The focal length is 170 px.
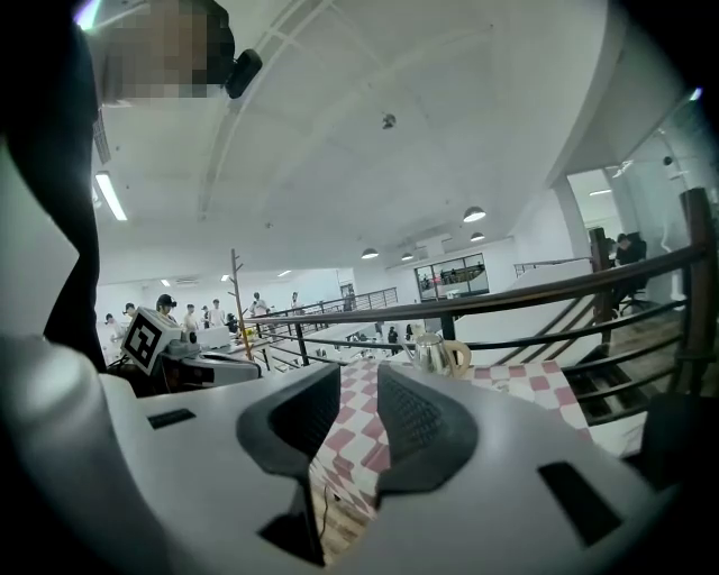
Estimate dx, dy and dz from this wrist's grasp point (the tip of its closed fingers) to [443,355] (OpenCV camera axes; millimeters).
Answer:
(292, 192, 418)

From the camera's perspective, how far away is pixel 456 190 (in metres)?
3.71

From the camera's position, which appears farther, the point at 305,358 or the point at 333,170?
the point at 333,170

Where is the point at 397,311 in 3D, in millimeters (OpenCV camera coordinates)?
(203, 151, 916)

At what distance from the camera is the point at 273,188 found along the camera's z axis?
2936mm

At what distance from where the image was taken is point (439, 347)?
533mm

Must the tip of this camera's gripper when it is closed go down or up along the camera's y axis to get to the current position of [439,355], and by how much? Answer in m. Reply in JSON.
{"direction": "down", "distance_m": 0.192}

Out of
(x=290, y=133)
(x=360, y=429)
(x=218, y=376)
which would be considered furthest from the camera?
(x=290, y=133)

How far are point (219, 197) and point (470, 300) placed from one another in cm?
421.4

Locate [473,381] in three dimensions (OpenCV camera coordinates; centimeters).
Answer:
(42.4, 36.4, 51.4)

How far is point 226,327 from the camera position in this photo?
204.3 cm

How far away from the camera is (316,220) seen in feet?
14.53

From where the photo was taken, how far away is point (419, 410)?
0.06 meters

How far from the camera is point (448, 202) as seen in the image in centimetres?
426.3

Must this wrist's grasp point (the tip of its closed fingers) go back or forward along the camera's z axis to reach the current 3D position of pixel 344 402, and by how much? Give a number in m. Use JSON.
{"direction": "forward", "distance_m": 0.476}

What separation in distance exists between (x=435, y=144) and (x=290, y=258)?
467.7 cm

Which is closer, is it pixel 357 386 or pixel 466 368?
pixel 466 368

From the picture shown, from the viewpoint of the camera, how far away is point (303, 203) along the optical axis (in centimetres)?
366.2

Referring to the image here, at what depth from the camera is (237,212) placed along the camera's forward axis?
3.17 m

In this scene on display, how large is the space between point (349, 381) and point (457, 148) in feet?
13.14

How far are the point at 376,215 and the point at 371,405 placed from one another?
4903mm

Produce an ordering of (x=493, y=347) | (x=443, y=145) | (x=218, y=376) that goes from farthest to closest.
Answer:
(x=443, y=145) > (x=493, y=347) > (x=218, y=376)

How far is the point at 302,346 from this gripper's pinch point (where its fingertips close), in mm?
1740

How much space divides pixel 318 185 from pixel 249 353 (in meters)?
3.35

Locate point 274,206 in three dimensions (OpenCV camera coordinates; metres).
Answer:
(-1.954, -1.788, 3.422)

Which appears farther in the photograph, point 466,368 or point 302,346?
point 302,346

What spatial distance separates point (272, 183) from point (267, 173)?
271 millimetres
